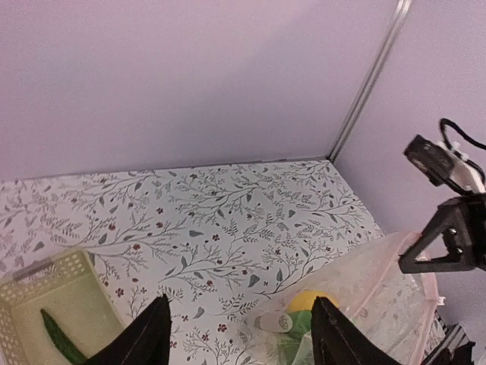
To find the cucumber at (63, 344) in a copy of this photo rotated 180 degrees, should you look on the left or right?
1: right
2: left
1
Does the right side of the frame lie nearer to the bag at (377, 290) than the left side does?
1: no
2: yes
2
Moving sideways, through which edge could the cucumber at (63, 344) leave the frame after the shorter trip: left or right?
1: left
2: right
1
